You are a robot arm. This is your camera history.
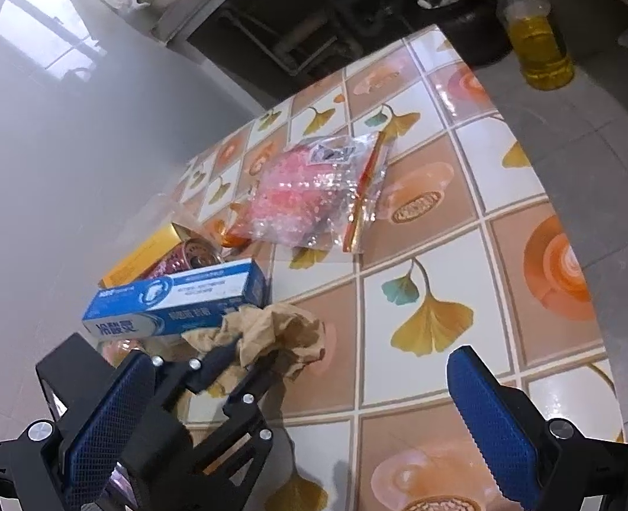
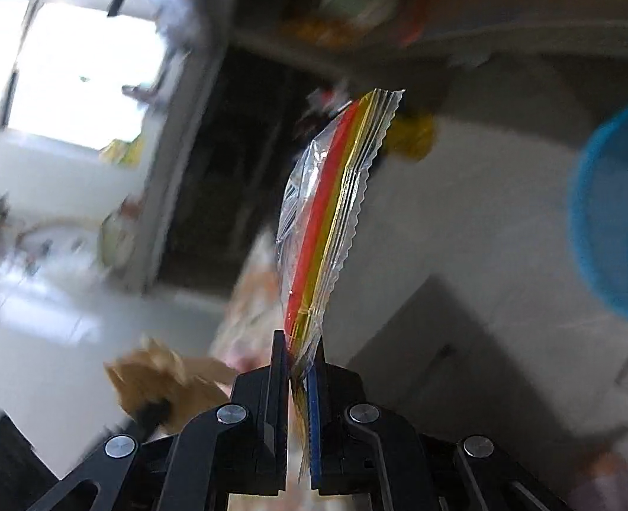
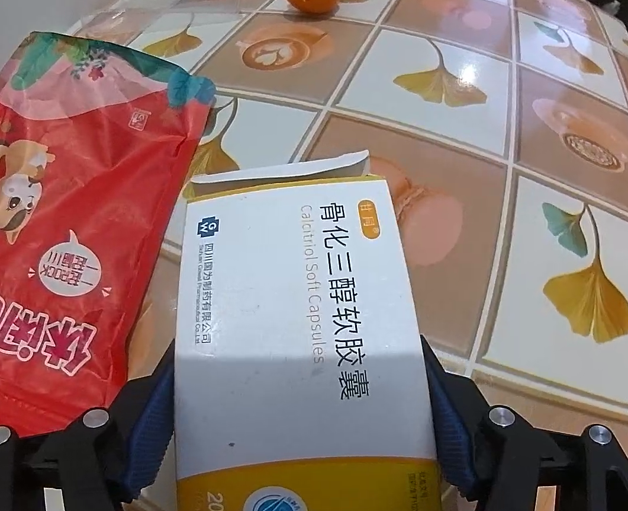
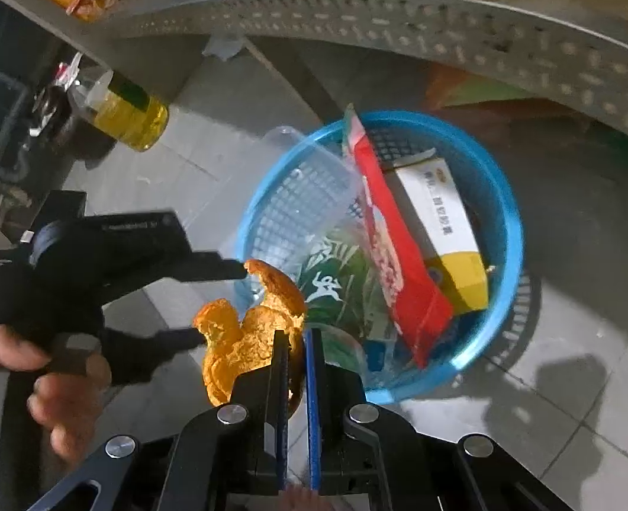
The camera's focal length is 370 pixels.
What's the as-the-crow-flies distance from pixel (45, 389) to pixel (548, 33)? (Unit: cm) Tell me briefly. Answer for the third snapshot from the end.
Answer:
It's about 120.7 centimeters.
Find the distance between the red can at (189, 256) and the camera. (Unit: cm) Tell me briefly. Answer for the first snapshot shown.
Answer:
Looks like 34.9 centimeters.
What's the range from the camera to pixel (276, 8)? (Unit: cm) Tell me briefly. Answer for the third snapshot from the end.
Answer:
79.9 centimeters from the camera.
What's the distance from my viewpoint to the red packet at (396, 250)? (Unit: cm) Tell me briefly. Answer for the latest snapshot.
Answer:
24.6 centimeters.
